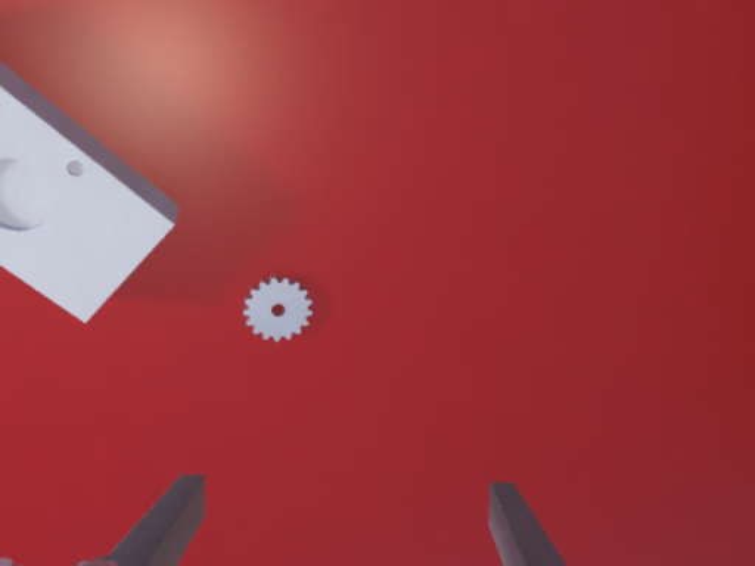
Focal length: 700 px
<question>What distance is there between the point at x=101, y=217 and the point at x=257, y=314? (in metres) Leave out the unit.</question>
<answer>0.110</answer>
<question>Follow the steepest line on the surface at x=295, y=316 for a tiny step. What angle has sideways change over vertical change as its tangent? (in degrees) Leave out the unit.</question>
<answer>90</answer>
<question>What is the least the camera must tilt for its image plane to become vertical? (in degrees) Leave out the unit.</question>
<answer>66</answer>
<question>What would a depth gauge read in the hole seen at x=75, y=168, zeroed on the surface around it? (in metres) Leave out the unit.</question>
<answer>0.003</answer>
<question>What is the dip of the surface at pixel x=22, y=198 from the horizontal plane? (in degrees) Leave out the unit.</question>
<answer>0</answer>
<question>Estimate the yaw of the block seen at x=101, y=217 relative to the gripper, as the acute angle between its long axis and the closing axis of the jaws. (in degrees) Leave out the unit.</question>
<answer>44</answer>
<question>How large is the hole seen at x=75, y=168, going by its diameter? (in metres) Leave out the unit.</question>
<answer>0.008</answer>
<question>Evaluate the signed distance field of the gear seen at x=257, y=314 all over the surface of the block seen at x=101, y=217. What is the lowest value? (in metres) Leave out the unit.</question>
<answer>0.063</answer>
